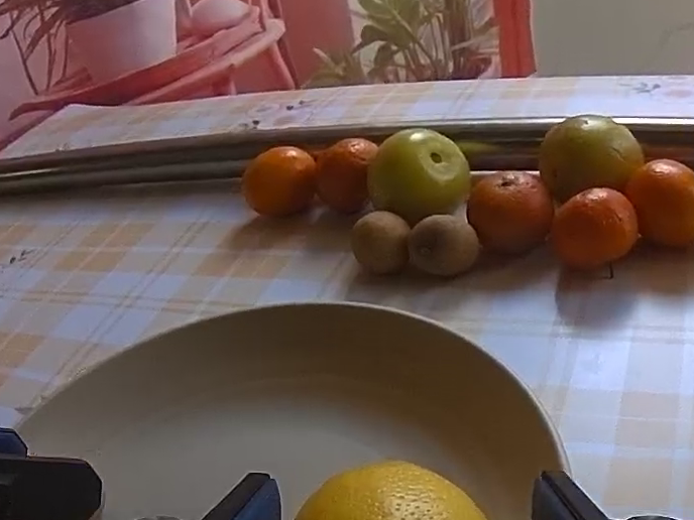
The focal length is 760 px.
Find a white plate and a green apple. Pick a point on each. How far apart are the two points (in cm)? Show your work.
White plate: pixel (303, 395), depth: about 26.4 cm
Green apple: pixel (421, 171), depth: about 33.0 cm
Gap across the image: about 10.1 cm
Depth gap = 33.0 - 26.4 = 6.6 cm
Distance = sqrt(gap across the image^2 + depth gap^2) = sqrt(10.1^2 + 6.6^2) = 12.1 cm
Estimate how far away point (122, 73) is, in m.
0.814
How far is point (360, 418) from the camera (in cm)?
25.2
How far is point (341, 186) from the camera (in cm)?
36.3
